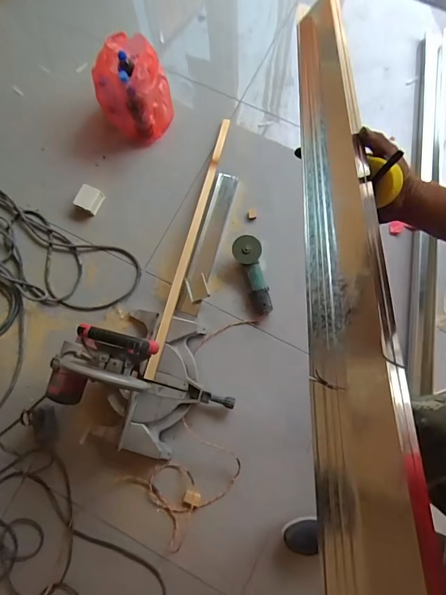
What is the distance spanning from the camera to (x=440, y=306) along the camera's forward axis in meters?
1.314

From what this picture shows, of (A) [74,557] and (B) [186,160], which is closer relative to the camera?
(A) [74,557]

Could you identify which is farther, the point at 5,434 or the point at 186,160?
the point at 186,160

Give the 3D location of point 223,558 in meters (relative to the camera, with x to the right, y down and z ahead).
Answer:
(0.001, 0.821, 1.180)

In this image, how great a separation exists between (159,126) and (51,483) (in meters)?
1.309

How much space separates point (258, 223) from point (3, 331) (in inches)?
39.03

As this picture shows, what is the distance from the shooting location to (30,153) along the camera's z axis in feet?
4.656

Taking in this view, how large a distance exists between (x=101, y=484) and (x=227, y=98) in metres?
1.503

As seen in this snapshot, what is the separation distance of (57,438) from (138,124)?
1126mm

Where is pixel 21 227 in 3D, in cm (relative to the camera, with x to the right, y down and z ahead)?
(-74.1, -25.7, 137.7)

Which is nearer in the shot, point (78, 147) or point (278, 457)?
point (278, 457)

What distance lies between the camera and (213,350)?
50.89 inches

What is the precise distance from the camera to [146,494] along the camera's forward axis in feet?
3.998

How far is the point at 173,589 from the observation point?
1.159 m

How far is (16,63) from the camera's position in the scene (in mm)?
1458

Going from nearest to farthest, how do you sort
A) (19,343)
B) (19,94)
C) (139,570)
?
1. (139,570)
2. (19,343)
3. (19,94)

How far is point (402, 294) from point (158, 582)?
122.5 centimetres

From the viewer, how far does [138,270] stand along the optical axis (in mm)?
1372

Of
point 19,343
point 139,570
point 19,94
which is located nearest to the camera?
point 139,570

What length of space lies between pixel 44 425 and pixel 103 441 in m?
0.204

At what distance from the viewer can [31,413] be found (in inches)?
45.75

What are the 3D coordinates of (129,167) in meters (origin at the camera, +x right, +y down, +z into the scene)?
(-0.357, -0.496, 1.431)

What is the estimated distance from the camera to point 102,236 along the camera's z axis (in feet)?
4.522
